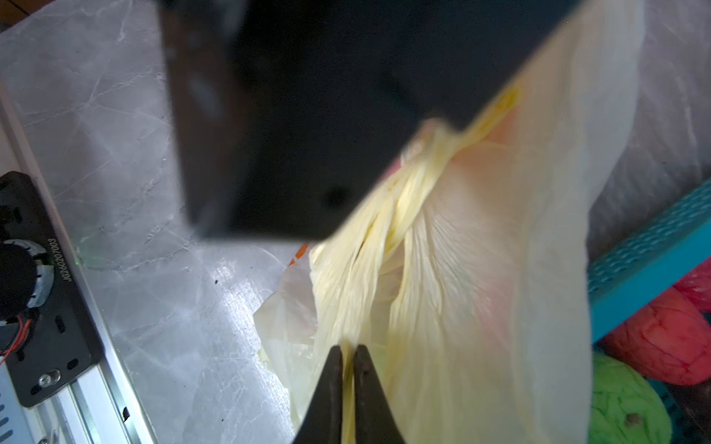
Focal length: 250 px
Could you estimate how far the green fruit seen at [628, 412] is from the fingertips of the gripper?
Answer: ~19 cm.
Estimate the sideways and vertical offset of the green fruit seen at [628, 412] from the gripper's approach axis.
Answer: 17 cm to the right / 8 cm down.
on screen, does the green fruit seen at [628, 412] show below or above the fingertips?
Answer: Below.
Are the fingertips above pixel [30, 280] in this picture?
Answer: No.
